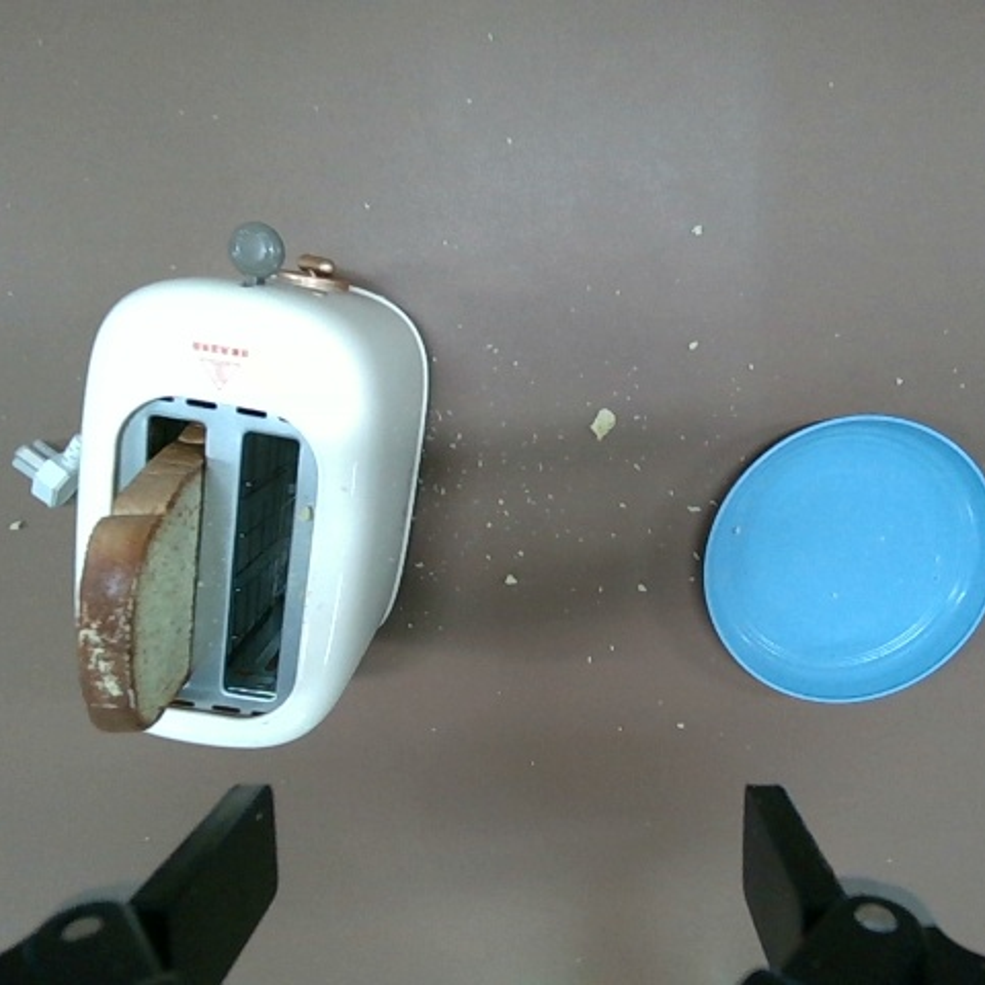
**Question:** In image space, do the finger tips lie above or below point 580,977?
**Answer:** above

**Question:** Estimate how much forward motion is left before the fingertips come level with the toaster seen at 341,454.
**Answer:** approximately 19.4 cm

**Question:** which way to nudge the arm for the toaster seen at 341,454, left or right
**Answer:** left

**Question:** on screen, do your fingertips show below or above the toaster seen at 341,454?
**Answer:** below

